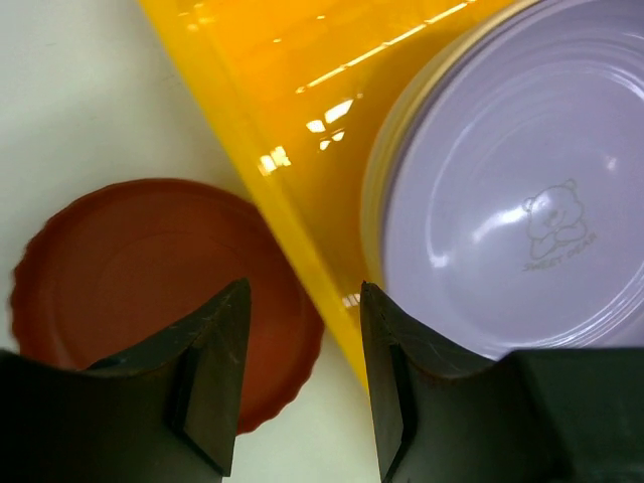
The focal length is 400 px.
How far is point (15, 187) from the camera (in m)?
0.210
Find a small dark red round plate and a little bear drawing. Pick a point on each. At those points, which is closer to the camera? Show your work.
Small dark red round plate: at (142, 251), depth ≈ 22.7 cm
Little bear drawing: at (555, 211), depth ≈ 19.2 cm
Depths: 19.2 < 22.7
Closer to the camera: little bear drawing
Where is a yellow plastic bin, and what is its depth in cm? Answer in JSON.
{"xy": [296, 83], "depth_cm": 21.2}
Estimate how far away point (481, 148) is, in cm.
17.1
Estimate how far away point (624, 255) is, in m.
0.204
